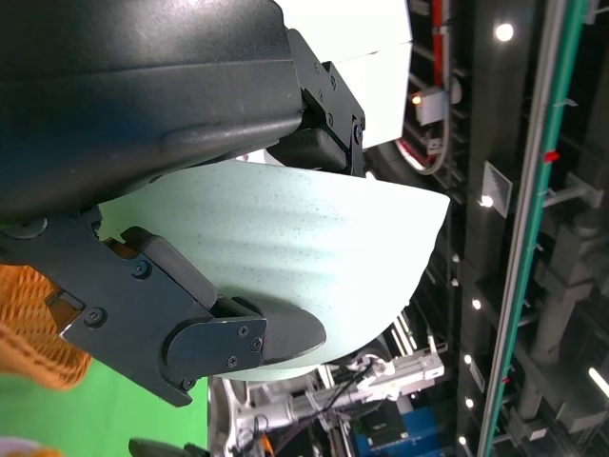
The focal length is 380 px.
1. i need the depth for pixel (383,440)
Depth: 308.6 cm.
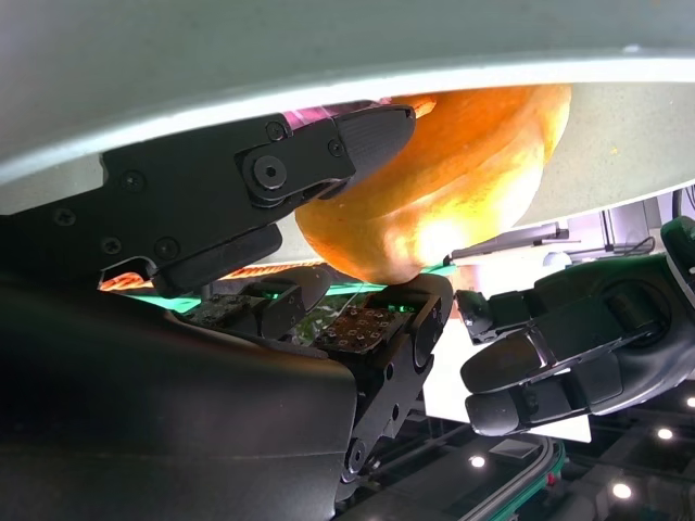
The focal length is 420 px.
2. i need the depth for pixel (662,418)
Depth: 423.1 cm.
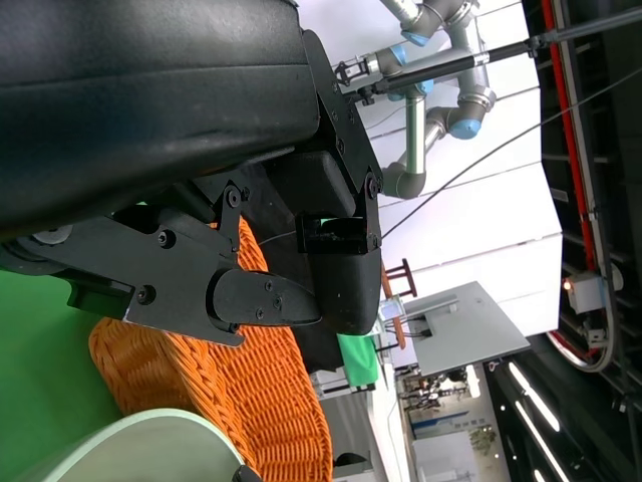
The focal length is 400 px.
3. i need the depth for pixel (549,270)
Depth: 207.8 cm.
